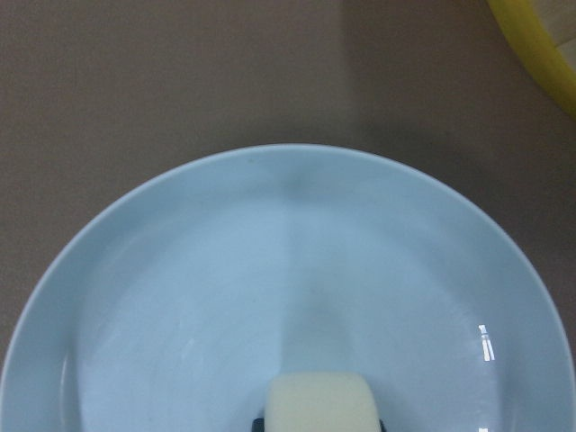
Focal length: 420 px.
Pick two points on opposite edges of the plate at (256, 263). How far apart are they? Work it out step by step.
True size ~ 15.5 cm
Opposite edges: (36, 288), (544, 288)
Size in the image = 544 - 36 = 508 px
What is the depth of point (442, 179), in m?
0.150
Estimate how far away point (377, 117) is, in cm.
14.8
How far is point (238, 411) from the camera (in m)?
0.151
